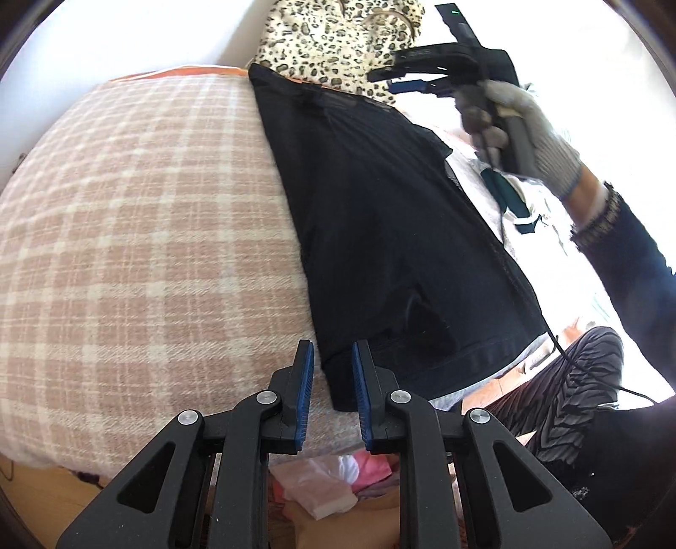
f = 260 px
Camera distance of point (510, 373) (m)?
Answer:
That's 0.752 m.
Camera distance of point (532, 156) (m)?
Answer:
That's 0.191 m.
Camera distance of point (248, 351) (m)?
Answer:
That's 0.135 m.
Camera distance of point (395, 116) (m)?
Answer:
That's 0.450 m.
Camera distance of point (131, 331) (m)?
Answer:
That's 0.113 m.
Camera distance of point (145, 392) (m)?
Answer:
That's 0.101 m.
